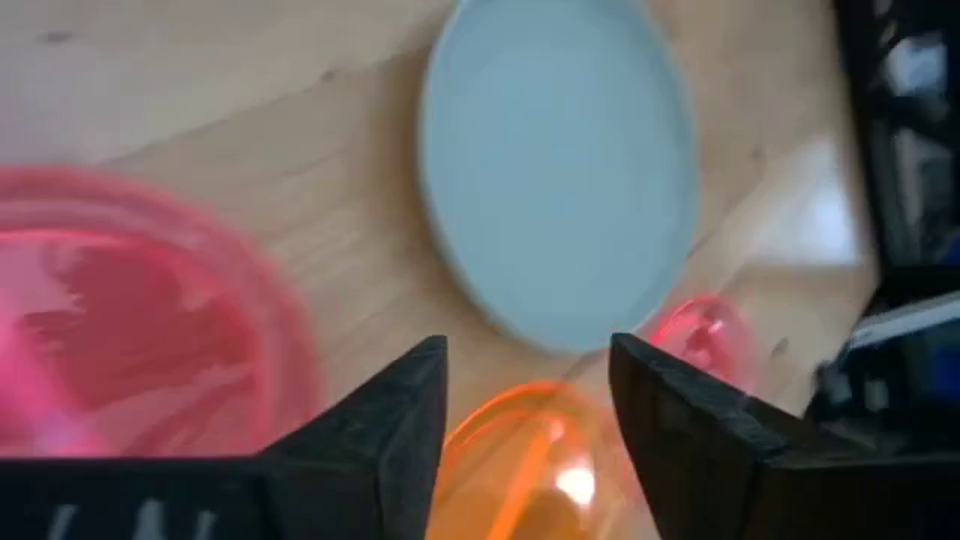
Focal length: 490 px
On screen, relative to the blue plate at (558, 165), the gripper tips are lower.
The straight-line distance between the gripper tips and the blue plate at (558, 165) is 18 centimeters.
